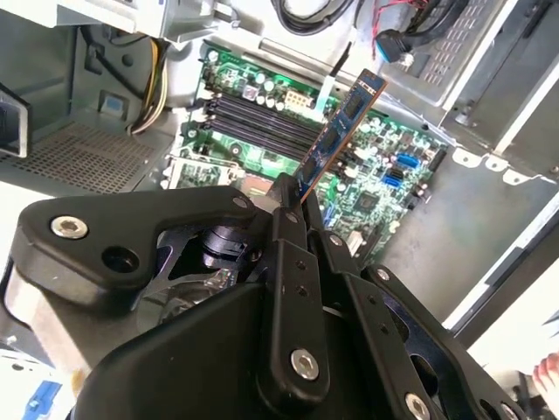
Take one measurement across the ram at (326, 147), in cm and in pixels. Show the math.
True span: about 5.4 cm
Edges: (299, 189), (375, 75)
Span in the image = sqrt((375 - 299)^2 + (189 - 75)^2) = 137 px
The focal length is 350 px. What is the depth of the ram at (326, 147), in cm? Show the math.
Distance from the camera = focal length * true span / span in the image = 350 * 5.4 / 137 = 13.8 cm
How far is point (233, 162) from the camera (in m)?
0.336
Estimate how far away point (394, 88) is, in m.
0.271
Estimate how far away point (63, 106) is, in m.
0.306
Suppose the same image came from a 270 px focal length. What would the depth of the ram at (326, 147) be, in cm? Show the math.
Distance from the camera = focal length * true span / span in the image = 270 * 5.4 / 137 = 10.6 cm
